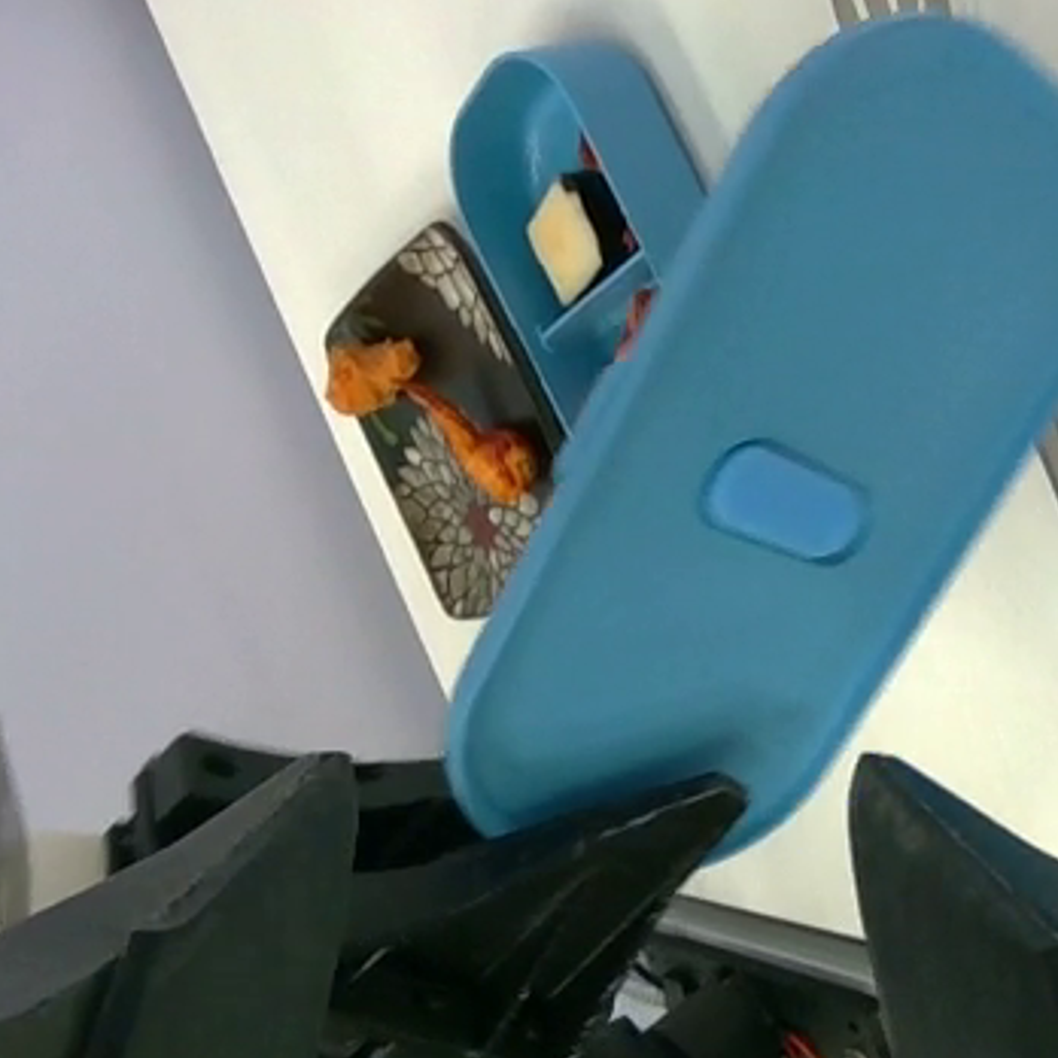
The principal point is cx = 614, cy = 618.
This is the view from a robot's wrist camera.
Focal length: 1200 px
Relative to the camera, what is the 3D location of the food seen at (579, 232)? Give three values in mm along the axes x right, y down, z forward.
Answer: [-14, -152, 470]
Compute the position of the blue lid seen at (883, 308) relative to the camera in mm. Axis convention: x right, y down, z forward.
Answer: [51, -59, 227]
